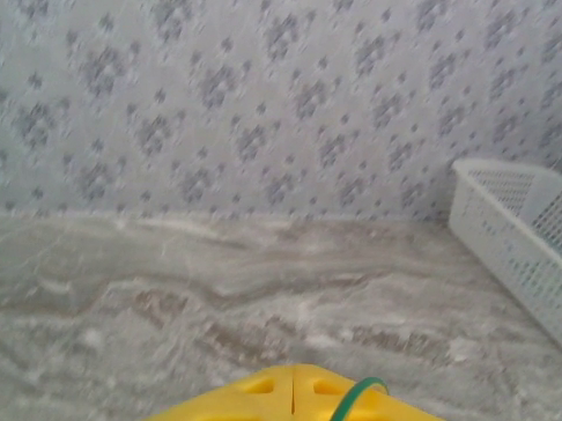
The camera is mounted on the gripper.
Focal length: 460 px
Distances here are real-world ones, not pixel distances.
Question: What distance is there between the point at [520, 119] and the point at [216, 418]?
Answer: 75.7 centimetres

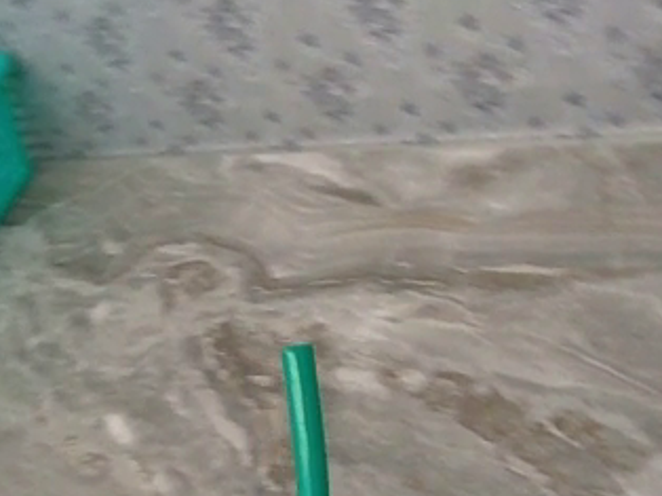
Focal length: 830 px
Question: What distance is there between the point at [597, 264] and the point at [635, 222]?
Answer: 3.7 centimetres

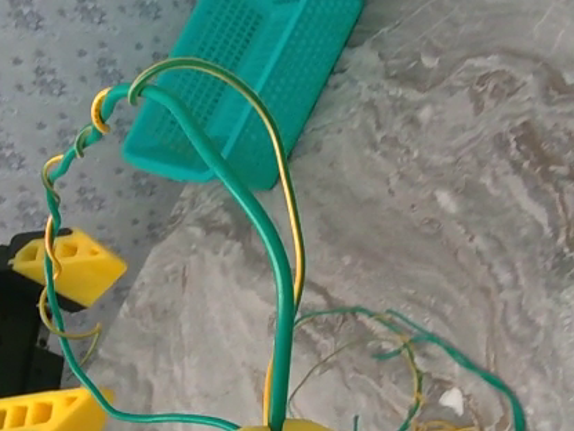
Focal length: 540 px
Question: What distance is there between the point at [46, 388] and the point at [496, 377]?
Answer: 31.5 centimetres

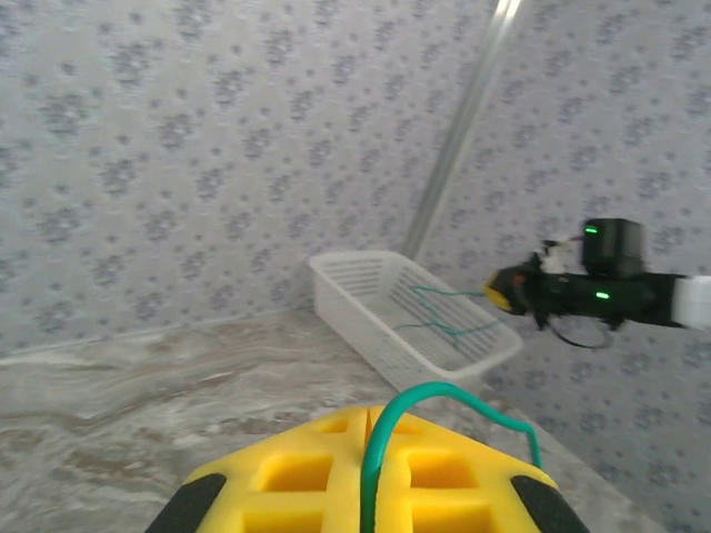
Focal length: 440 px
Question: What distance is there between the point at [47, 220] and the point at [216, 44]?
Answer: 28.2 centimetres

